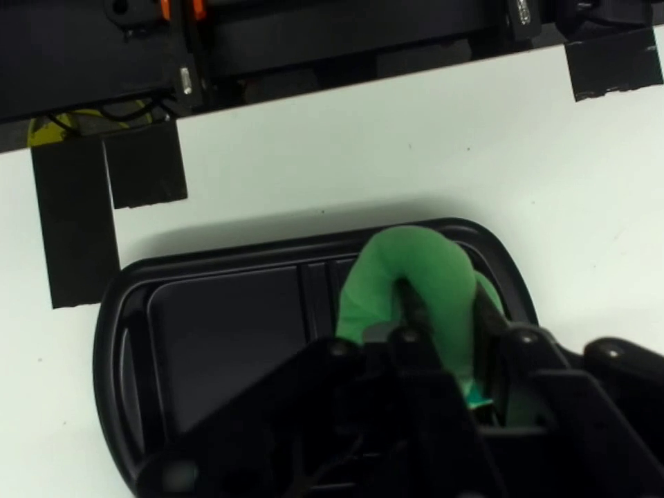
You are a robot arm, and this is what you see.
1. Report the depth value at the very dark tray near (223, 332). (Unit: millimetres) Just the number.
326
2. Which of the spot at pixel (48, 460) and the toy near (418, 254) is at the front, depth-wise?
toy near (418, 254)
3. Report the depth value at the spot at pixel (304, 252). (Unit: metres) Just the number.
0.292
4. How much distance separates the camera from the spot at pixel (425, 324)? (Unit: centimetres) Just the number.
13.7
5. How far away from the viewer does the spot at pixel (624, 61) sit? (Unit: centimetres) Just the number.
29.1
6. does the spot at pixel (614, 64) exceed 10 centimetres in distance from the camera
yes
